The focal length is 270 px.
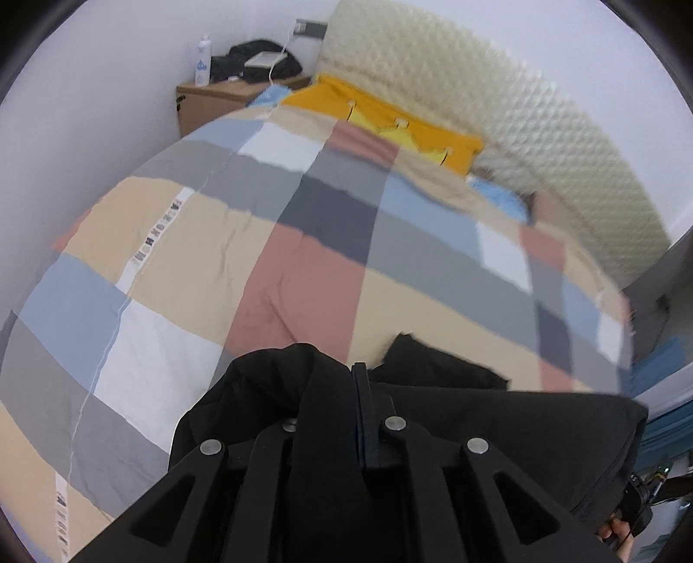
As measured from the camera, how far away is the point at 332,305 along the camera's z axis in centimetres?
39.9

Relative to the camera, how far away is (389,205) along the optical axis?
1.796 ft

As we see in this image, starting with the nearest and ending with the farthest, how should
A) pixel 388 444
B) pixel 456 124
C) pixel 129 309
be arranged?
pixel 388 444
pixel 129 309
pixel 456 124

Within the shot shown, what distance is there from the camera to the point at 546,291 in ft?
1.904

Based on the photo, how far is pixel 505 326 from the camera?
48.3 cm

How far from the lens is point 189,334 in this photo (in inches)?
12.19

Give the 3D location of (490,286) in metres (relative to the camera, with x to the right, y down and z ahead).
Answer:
(0.326, -0.036, 0.523)

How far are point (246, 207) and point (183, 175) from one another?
182 millimetres

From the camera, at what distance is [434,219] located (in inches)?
22.45

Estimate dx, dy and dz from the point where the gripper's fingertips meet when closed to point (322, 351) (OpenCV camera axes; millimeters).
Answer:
(-29, 32, 232)

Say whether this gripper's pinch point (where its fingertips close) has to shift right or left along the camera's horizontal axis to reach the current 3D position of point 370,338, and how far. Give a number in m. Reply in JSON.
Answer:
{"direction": "right", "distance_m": 0.041}

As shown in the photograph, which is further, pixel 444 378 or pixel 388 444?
pixel 444 378

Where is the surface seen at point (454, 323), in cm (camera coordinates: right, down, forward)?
(20.1, 3.9, 44.9)

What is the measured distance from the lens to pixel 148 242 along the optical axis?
35.1 cm

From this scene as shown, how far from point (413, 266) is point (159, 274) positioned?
44.1cm

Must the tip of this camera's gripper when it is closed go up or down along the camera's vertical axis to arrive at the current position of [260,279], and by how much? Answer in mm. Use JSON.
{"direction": "up", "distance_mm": 69}

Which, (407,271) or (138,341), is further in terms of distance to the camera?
(407,271)

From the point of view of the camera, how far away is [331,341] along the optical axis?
373mm

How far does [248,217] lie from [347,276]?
0.668 feet

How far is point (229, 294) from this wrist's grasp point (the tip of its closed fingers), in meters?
0.280

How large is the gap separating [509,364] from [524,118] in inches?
32.68

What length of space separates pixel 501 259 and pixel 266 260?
549 millimetres

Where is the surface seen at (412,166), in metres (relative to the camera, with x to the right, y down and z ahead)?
(0.176, -0.347, 0.597)

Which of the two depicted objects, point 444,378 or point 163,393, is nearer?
point 163,393

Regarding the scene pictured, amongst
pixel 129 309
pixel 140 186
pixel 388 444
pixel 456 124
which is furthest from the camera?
pixel 456 124

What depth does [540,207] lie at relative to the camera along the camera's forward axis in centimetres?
71.6

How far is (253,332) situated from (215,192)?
29.3 cm
